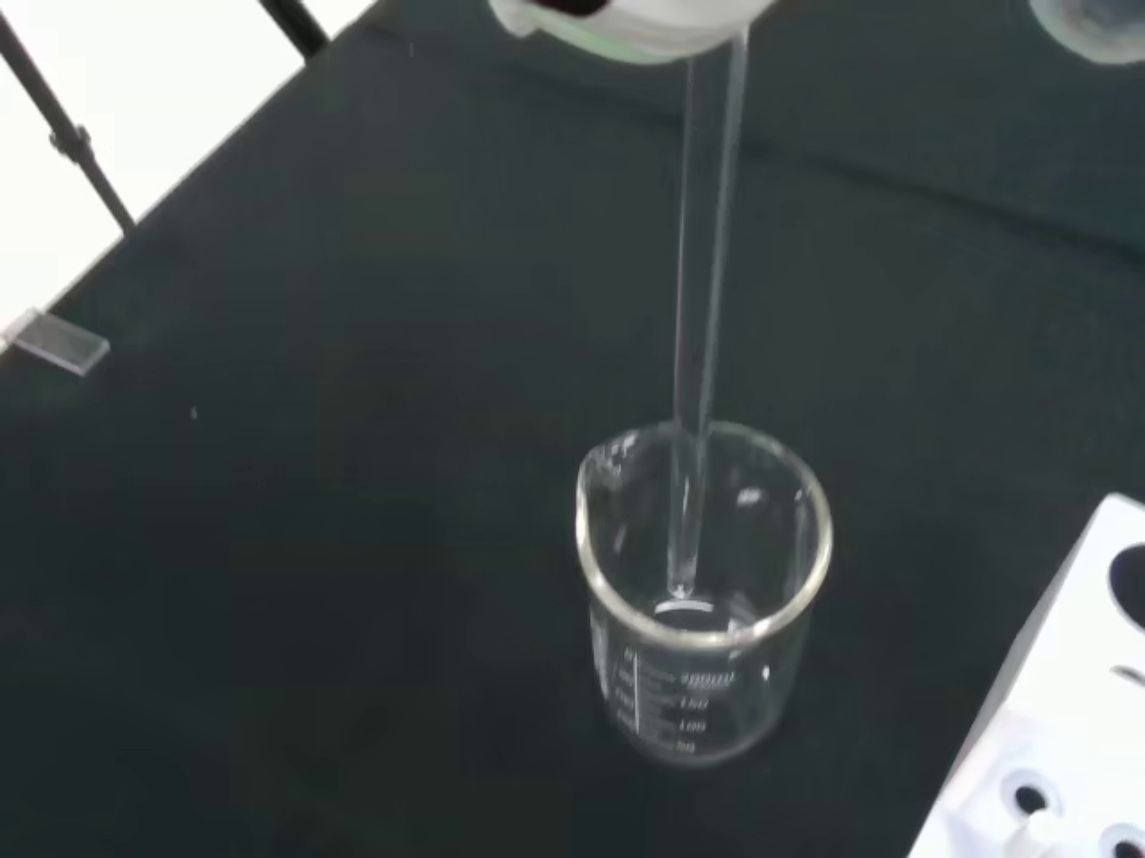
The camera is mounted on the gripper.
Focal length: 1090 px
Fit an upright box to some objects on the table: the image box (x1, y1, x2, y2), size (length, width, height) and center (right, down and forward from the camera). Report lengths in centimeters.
1. clear glass beaker: [576, 422, 832, 765], [7.2, 6.6, 10.0], [3.8, 5.4, 33.7] cm

